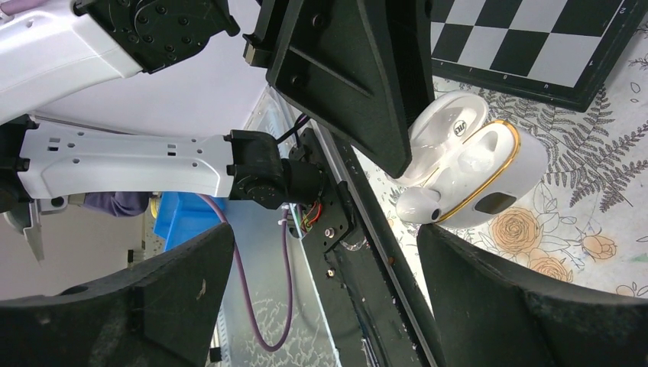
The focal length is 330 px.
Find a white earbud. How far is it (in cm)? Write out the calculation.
Location: (417, 204)
Edge pixels: (396, 205), (439, 205)
Apparent size = 439 - 396 = 43 px
Actual size: about 1.8 cm
Depth = focal length * actual size / apparent size = 330 * 1.8 / 43 = 13.8 cm
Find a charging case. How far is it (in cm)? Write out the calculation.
Location: (477, 164)
Edge pixels: (420, 115), (510, 204)
Apparent size = sqrt((510 - 420)^2 + (204 - 115)^2) = 127 px
Actual size: about 5.3 cm
Depth = focal length * actual size / apparent size = 330 * 5.3 / 127 = 13.8 cm
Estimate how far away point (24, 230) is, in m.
0.56
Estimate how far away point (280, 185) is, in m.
0.42
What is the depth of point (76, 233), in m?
1.97
